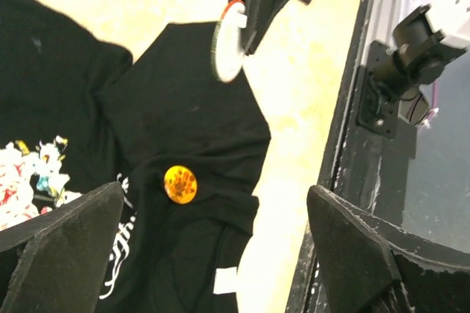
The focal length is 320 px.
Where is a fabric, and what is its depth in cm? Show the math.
Location: (187, 120)
Opposite edges: (123, 168), (260, 168)
Size in the image = 260 - 123 = 137 px
Physical size: about 17.3 cm
Depth = focal length * physical size / size in the image = 320 * 17.3 / 137 = 40.4 cm
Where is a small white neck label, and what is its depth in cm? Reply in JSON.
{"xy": [224, 273], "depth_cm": 35.9}
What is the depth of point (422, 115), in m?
0.559
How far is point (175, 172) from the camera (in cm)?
37.1
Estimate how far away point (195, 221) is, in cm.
38.0
